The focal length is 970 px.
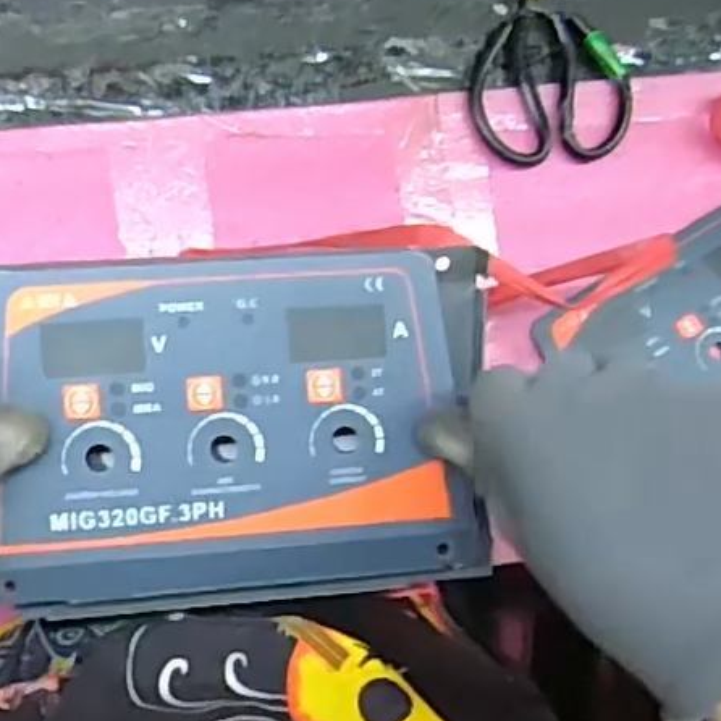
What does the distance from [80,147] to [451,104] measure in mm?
226

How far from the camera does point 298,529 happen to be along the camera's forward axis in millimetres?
376

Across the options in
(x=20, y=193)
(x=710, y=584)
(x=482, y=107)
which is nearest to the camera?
(x=710, y=584)

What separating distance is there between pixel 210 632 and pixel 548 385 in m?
0.152

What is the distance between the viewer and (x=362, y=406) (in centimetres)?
38.3

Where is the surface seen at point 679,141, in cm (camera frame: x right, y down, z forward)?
(19.6, -13.5, 61.7)

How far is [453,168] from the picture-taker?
59.2 centimetres

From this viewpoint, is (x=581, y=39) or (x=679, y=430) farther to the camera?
(x=581, y=39)

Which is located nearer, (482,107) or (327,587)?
(327,587)

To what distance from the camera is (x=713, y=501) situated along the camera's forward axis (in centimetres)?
31.2

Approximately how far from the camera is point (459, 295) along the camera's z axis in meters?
0.406

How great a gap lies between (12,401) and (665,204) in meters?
0.422

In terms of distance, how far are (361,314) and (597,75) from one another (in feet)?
1.037

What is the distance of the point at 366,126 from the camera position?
1.914 ft

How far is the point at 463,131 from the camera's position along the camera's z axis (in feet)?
1.958

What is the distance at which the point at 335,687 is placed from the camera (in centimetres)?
32.9

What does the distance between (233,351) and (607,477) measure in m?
0.143

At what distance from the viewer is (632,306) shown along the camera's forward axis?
0.606 m

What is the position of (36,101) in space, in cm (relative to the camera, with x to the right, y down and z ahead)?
(-18.7, -15.0, 54.3)

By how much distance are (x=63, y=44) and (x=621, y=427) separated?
396 millimetres

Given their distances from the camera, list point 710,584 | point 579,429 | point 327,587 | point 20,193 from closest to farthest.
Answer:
point 710,584
point 579,429
point 327,587
point 20,193

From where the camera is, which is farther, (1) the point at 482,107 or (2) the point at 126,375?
(1) the point at 482,107

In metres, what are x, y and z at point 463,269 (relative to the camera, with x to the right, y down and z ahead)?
(0.042, -0.038, 0.408)
